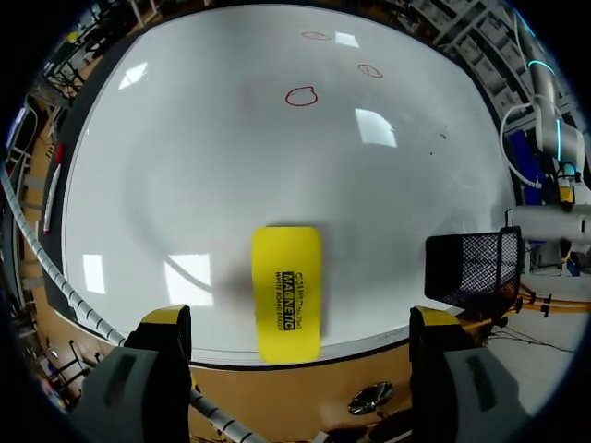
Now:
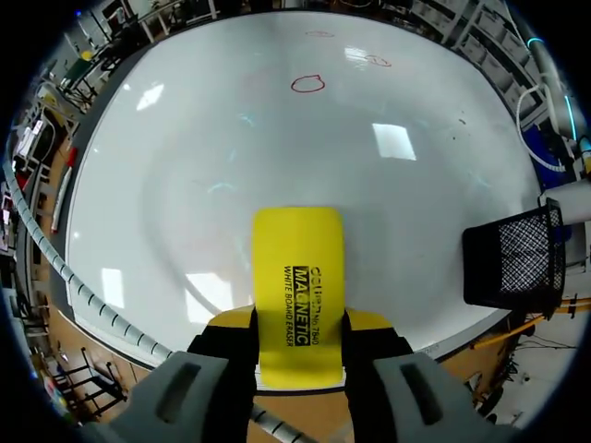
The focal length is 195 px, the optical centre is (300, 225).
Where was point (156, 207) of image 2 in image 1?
[161, 212]
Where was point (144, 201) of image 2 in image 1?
[148, 206]
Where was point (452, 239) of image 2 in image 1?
[418, 240]
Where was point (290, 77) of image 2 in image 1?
[284, 88]
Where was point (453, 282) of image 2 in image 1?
[415, 280]
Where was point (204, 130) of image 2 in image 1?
[203, 139]
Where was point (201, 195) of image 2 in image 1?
[204, 203]
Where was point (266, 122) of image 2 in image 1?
[261, 135]
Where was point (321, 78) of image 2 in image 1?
[314, 91]
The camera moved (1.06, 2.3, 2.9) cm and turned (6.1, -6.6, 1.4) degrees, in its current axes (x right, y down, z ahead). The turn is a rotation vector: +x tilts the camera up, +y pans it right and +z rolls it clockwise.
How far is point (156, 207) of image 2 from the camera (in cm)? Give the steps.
Same point in image 1: (161, 212)
Lens distortion: too large to triangulate
Depth by eye: about 13.2 cm
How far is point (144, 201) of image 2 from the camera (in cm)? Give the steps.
Same point in image 1: (148, 206)
Lens distortion: too large to triangulate
Depth by eye: about 13.2 cm
